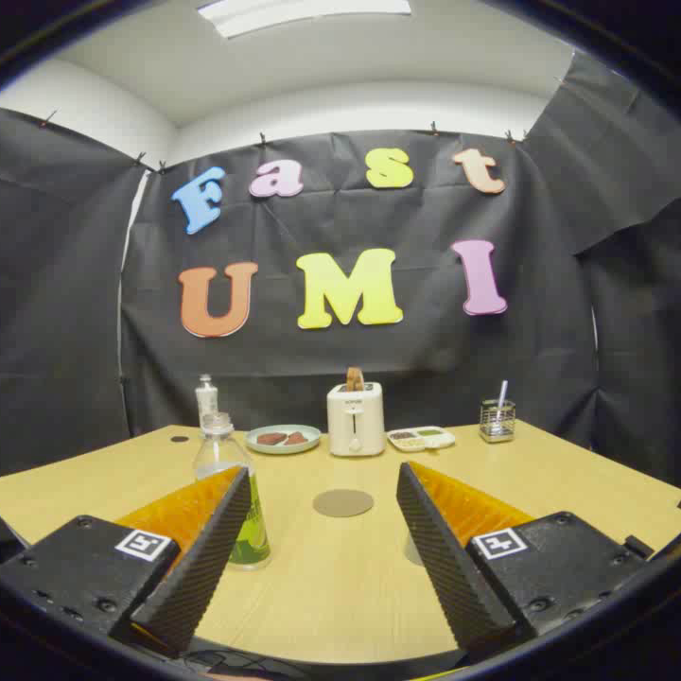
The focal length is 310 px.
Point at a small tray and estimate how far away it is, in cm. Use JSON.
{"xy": [421, 438], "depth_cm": 68.2}
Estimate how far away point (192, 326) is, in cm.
101.7
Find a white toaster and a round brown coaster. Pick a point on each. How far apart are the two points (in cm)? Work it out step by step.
White toaster: at (356, 418), depth ≈ 63.8 cm
Round brown coaster: at (343, 502), depth ≈ 41.2 cm
Gap in the image plane ≈ 10.5 cm
Depth gap = 63.8 − 41.2 = 22.6 cm
Distance = √(gap in the image plane² + depth gap²) = √(10.5² + 22.6²) = 24.9 cm
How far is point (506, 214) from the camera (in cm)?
91.4
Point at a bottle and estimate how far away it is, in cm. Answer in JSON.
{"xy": [253, 540], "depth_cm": 23.3}
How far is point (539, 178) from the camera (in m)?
0.883
